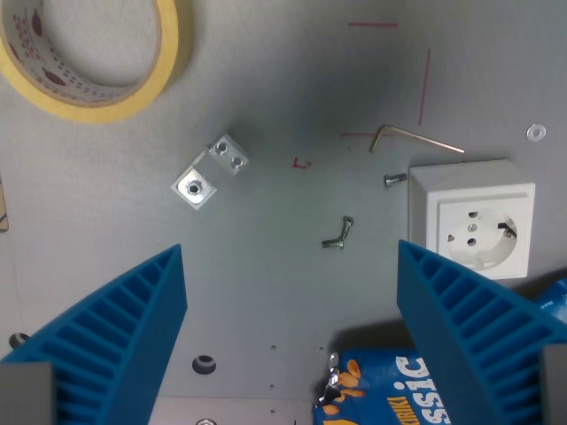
Tell me how far into the scene the surface at (421, 155) sits, measured from the camera. I need it in inches. Leave out the unit. Answer: 13.7
Give me the depth of the grey counter at (292, 291). I need it in inches. Leave out the unit. Answer: 15.3
If I drew a straight line from the surface at (421, 155) to the grey counter at (292, 291), how long would it be (inches)? Leave out the unit. Answer: 5.2
Between the surface at (41, 221) and the surface at (146, 102), which is at greater depth? Answer: surface at (41, 221)
I need the actual distance from the surface at (518, 41) to the surface at (146, 102), not the on-screen one. I need it in inches. Leave out the unit. Answer: 8.6
How much distance separates the camera from the surface at (78, 194) (inches)? Leave out the unit. Answer: 14.0
Tell me how far into the scene the surface at (221, 140) sits, measured from the camera. I need it in inches. Leave out the unit. Answer: 12.2
Can you measure the surface at (41, 221) to the surface at (221, 140) (inches)? Leave out the unit. Answer: 5.7
